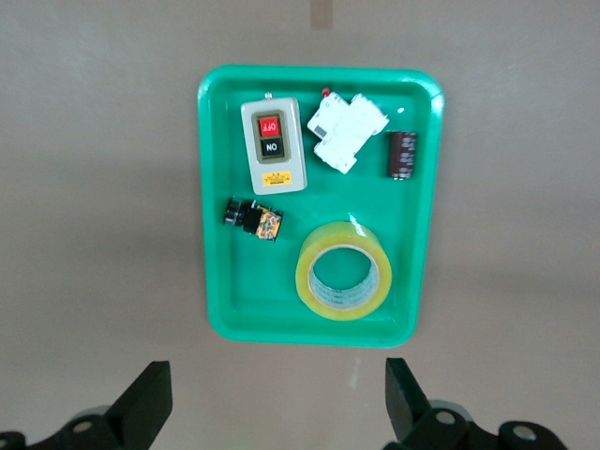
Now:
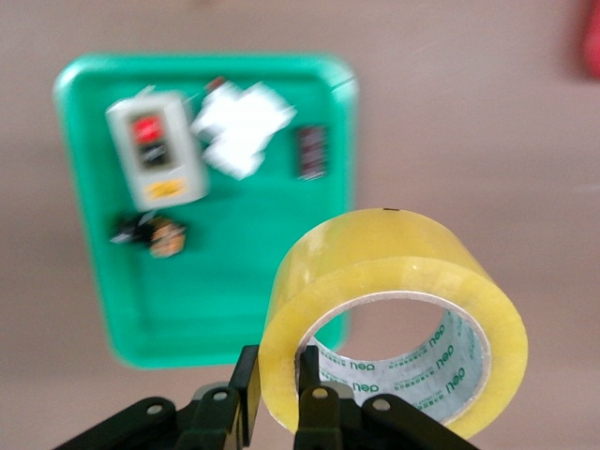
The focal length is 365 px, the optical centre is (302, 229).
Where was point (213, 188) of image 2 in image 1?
[309, 184]
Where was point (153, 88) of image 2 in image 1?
[271, 95]
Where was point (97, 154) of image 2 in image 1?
[219, 147]
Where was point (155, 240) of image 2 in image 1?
[257, 224]
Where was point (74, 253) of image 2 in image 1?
[184, 232]
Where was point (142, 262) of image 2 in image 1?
[241, 245]
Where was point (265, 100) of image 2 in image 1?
[367, 108]
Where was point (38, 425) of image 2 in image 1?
hidden
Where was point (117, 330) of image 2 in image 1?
[214, 302]
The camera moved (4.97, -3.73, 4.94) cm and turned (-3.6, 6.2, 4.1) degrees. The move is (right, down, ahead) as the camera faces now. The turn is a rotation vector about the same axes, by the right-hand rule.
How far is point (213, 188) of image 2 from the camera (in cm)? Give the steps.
In image 1: (309, 184)
Lens distortion: small
Corrected for the turn = (309, 184) rotated by (3.6, -6.2, -4.1) degrees = (265, 161)
Parallax in x = 265 − 213 = 52 px
Pixels from centre = 265 − 302 = -37 px
Depth = (focal length × move right − pixels from centre × move ahead) ÷ parallax = (365 × 4.97 − (-37) × 4.94) ÷ 52 = (1814.05 − (-182.78)) ÷ 52 = 1996.83 ÷ 52 = 38.4 cm
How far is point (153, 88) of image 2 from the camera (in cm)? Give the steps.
In image 1: (271, 95)
Lens distortion: small
Corrected for the turn = (271, 95) rotated by (3.6, -6.2, -4.1) degrees = (219, 70)
Parallax in x = 219 − 153 = 66 px
Pixels from centre = 219 − 302 = -83 px
Depth = (focal length × move right − pixels from centre × move ahead) ÷ parallax = (365 × 4.97 − (-83) × 4.94) ÷ 66 = (1814.05 − (-410.02)) ÷ 66 = 2224.07 ÷ 66 = 33.7 cm
